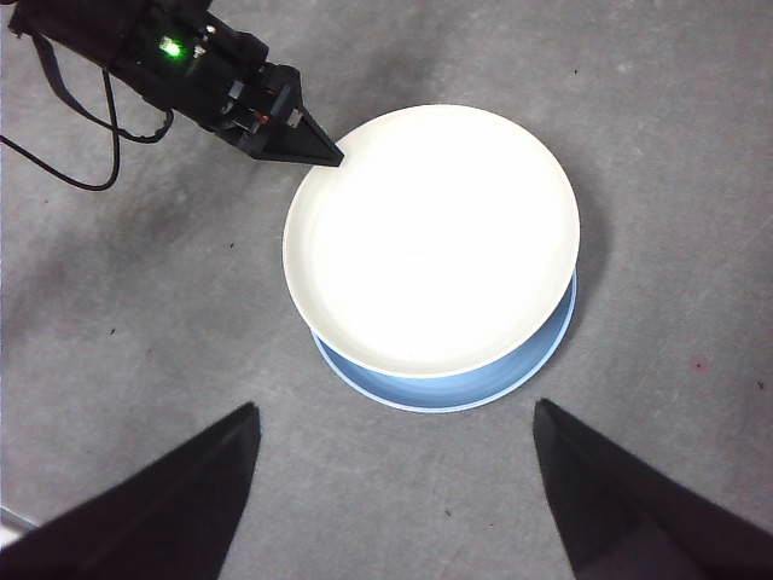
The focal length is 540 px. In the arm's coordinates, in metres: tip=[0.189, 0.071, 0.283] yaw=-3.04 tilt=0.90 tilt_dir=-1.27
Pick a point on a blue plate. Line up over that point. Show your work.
Blue plate: pixel (471, 389)
Going straight down, the gripper lands at: (493, 530)
Offset right in the image ≈ -0.006 m
Offset up in the image ≈ 0.086 m
Image right, in the arm's axes = (cos(yaw), sin(yaw)) = (cos(-3.04), sin(-3.04)) = (-0.995, -0.101)
Image up, in the arm's axes = (-sin(yaw), cos(yaw)) = (0.101, -0.995)
Move = offset right × image right + offset up × image up = -0.006 × (-0.995, -0.101) + 0.086 × (0.101, -0.995) = (0.015, -0.085) m
Target = tip + move = (0.189, 0.071) + (0.015, -0.085) = (0.204, -0.014) m
Distance to move = √(0.015² + (-0.085)²) = 0.086 m
Lined up before moving (within 0.02 m)? 0.086 ≥ 0.02, so no
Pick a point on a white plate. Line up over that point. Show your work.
White plate: pixel (430, 248)
Going straight down, the gripper lands at: (493, 530)
Offset right in the image ≈ -0.028 m
Offset up in the image ≈ 0.190 m
Image right, in the arm's axes = (cos(yaw), sin(yaw)) = (cos(-3.04), sin(-3.04)) = (-0.995, -0.101)
Image up, in the arm's axes = (-sin(yaw), cos(yaw)) = (0.101, -0.995)
Move = offset right × image right + offset up × image up = -0.028 × (-0.995, -0.101) + 0.190 × (0.101, -0.995) = (0.047, -0.186) m
Target = tip + move = (0.189, 0.071) + (0.047, -0.186) = (0.236, -0.115) m
Distance to move = √(0.047² + (-0.186)²) = 0.192 m
Lined up before moving (within 0.02 m)? 0.192 ≥ 0.02, so no
